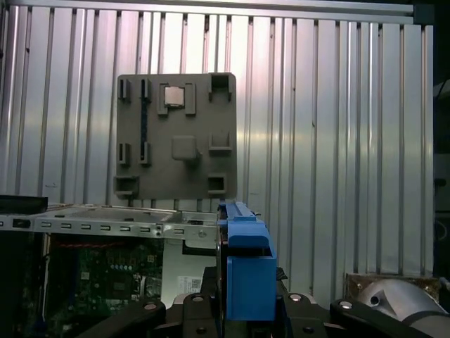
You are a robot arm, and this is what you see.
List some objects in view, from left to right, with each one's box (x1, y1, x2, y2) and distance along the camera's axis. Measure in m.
gray plastic fixture board: [115, 73, 237, 199], 0.345 m
silver metal cylinder: [358, 280, 450, 338], 0.419 m

